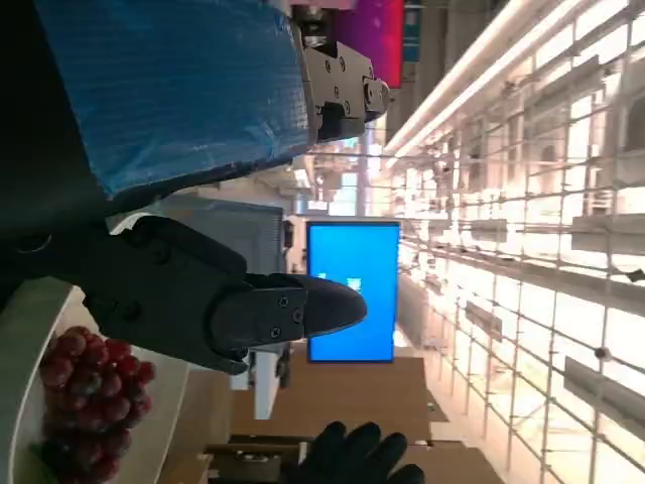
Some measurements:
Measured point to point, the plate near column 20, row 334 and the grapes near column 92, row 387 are 0.08 metres apart.
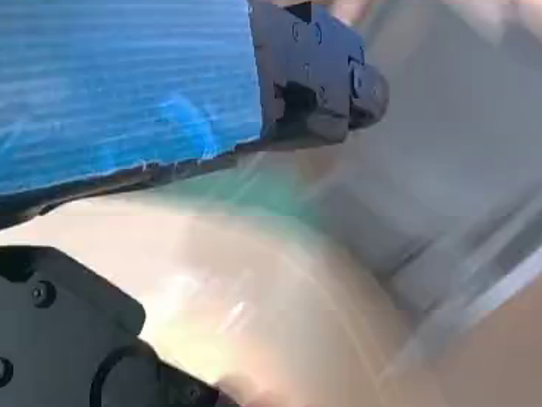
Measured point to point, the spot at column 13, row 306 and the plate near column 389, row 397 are 0.26 metres apart.
